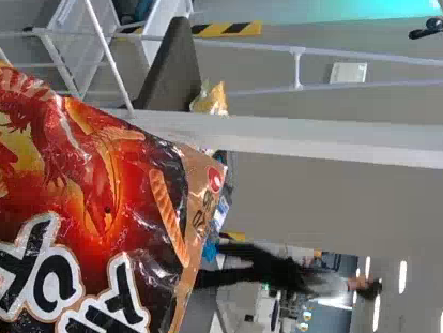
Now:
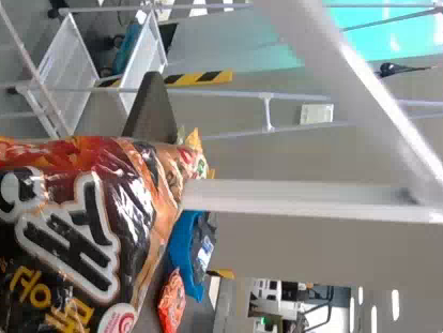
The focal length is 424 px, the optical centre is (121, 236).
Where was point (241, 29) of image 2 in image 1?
out of view
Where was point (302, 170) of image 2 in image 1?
hidden
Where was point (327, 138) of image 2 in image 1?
[358, 100]
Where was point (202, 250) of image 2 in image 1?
[218, 210]
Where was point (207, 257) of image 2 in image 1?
[221, 218]
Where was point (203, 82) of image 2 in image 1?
[230, 34]
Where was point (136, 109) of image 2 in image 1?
[161, 56]
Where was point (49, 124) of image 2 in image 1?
[68, 76]
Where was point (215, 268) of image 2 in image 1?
[228, 231]
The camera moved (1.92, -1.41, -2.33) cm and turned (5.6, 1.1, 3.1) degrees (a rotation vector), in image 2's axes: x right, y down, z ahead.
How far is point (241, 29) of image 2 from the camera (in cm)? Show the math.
In image 1: out of view, so can't triangulate
Estimated depth ≈ 210.9 cm
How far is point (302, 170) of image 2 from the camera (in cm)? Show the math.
In image 1: hidden, so can't triangulate
Estimated depth ≈ 165.3 cm
